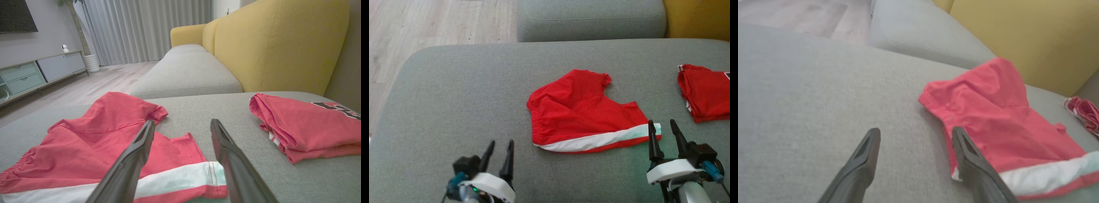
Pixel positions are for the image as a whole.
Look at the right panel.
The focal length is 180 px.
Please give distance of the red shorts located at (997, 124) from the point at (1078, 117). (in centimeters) Roughly 36.6 centimeters.
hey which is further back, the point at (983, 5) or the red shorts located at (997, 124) That would be the point at (983, 5).
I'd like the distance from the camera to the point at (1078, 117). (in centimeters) Maybe 43.7 centimeters.
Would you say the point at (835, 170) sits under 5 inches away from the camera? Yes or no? no
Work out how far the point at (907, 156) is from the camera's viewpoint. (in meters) That's 0.194 meters.
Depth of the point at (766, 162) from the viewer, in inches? That's 5.7 inches.
